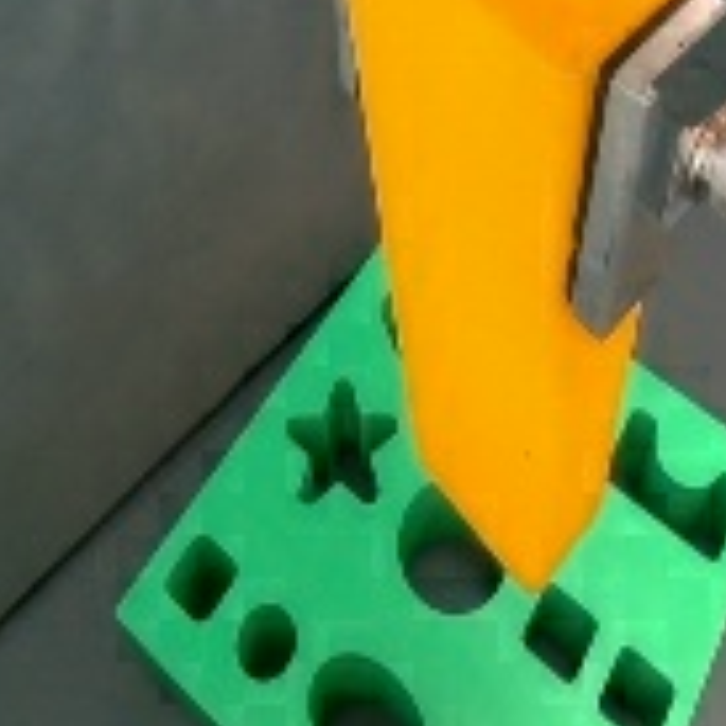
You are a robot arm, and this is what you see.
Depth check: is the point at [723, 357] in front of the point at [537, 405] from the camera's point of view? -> No
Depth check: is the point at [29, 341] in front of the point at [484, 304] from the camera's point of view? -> No
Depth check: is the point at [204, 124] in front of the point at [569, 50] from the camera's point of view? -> No
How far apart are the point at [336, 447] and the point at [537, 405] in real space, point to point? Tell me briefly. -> The straight-line distance between the point at [336, 447] and the point at [537, 405] is 28.5 cm.
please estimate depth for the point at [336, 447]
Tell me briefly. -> From where the picture was taken, the point at [336, 447] is about 44.8 cm away.
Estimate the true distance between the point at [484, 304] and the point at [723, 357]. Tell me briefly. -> Measured in 3D, the distance from the point at [484, 304] to the point at [723, 357] is 37.4 cm.
